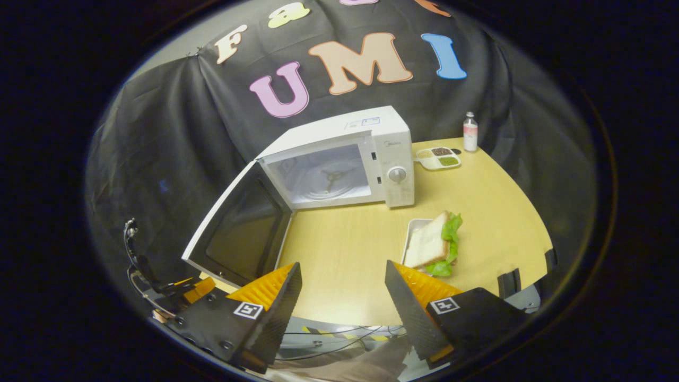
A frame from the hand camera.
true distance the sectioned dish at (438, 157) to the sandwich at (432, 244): 44.1 cm
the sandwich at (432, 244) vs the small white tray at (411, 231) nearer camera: The sandwich
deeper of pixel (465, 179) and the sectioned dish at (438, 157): The sectioned dish at (438, 157)
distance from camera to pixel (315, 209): 57.2 cm
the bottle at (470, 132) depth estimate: 46.0 cm
